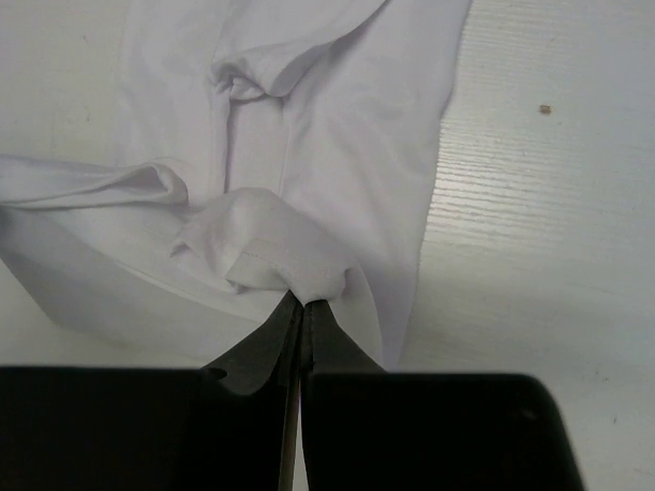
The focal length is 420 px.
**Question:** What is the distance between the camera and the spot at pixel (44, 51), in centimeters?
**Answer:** roughly 31.8 centimeters

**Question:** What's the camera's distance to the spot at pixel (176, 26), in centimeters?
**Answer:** roughly 29.1 centimeters

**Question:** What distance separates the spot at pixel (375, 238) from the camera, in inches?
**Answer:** roughly 10.3 inches

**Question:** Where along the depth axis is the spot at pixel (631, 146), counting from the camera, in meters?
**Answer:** roughly 0.230 meters

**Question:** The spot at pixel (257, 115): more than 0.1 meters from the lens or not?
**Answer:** yes

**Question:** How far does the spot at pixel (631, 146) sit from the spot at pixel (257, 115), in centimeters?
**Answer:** roughly 22.1 centimeters

